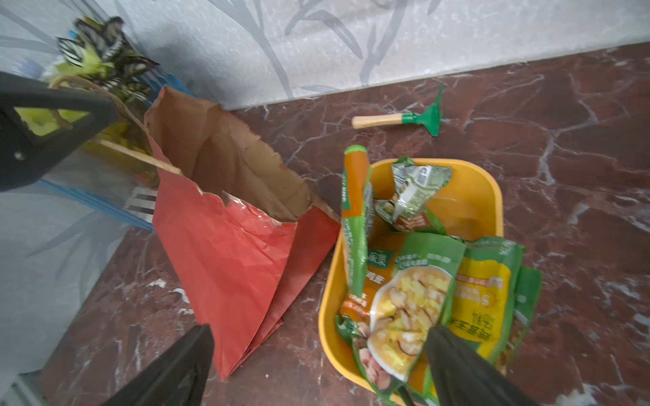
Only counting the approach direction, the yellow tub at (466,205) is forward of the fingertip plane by 208 millimetres.
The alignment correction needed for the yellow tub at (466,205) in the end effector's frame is 194 millimetres right and 47 millimetres down.
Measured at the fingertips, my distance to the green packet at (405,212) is 200 millimetres.
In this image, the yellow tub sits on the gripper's right.
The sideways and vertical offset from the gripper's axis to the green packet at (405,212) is 99 millimetres right and 37 millimetres down.
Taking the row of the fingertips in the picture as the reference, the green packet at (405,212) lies above it.
